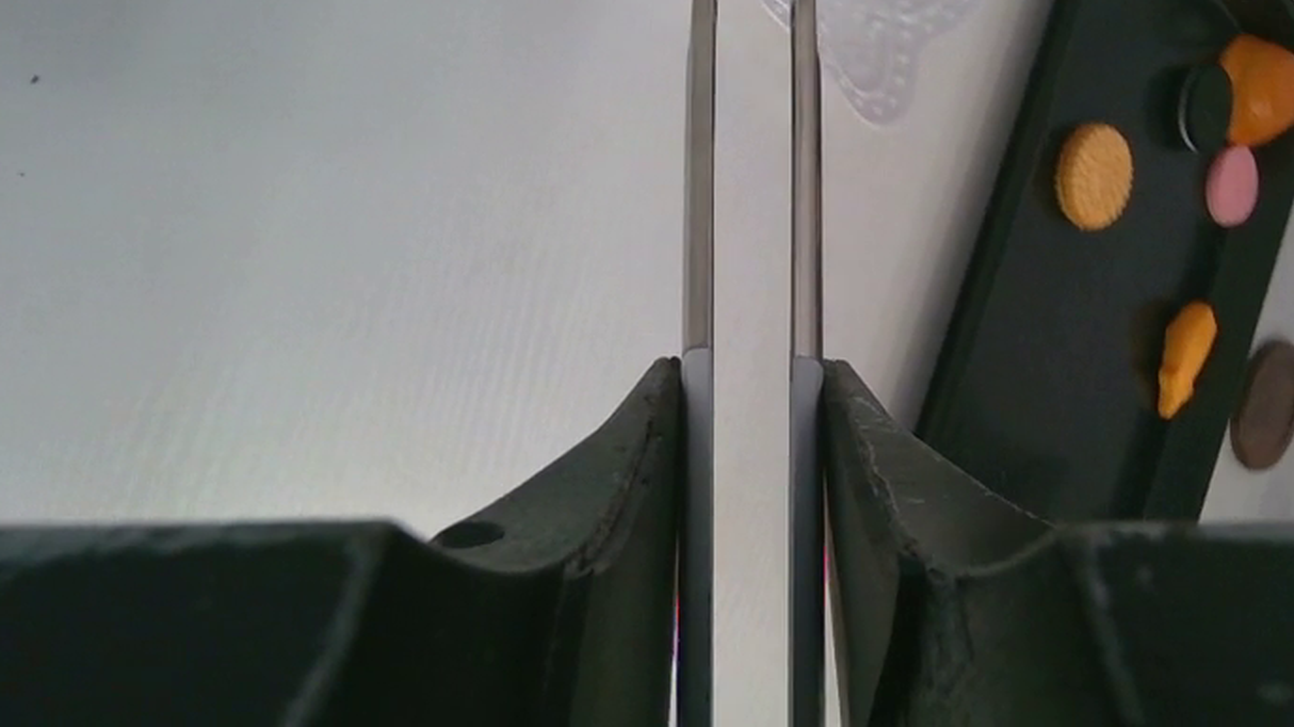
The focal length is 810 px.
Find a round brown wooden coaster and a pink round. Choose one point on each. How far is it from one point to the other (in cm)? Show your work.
Round brown wooden coaster: at (1277, 377), depth ≈ 53.2 cm
Pink round: at (1232, 172), depth ≈ 45.6 cm
Difference across the image ≈ 14.6 cm
Depth difference = 53.2 - 45.6 = 7.6 cm
Total distance = sqrt(difference across the image^2 + depth difference^2) = sqrt(14.6^2 + 7.6^2) = 16.5 cm
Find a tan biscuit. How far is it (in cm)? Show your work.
Pixel: (1095, 161)
Edges: (1094, 123), (1094, 228)
Apparent span = 228 - 123 = 105 px
True span ≈ 4.9 cm
Depth = focal length * true span / apparent span = 810 * 4.9 / 105 = 37.8 cm
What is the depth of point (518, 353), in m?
0.241
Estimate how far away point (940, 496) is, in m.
0.084
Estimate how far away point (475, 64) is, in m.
0.222
